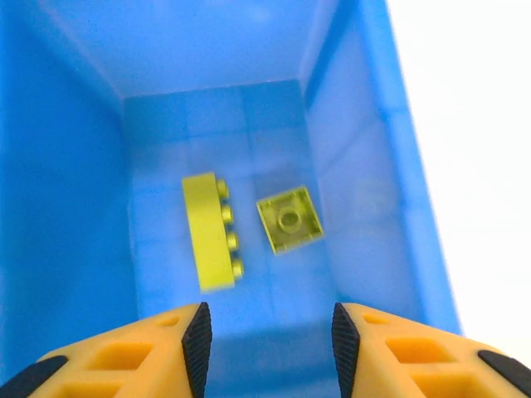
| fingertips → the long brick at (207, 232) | 0.095m |
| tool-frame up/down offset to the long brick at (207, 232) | down: 0.023m |
